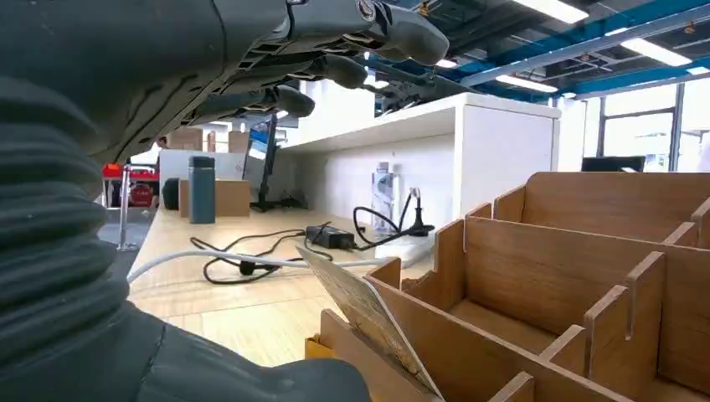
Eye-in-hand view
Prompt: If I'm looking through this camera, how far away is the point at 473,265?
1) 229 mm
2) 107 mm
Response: 1

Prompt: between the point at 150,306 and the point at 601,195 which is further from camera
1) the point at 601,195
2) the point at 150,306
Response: 2

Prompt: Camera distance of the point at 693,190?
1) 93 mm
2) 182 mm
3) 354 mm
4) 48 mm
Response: 2

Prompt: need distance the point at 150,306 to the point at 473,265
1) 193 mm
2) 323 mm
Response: 2

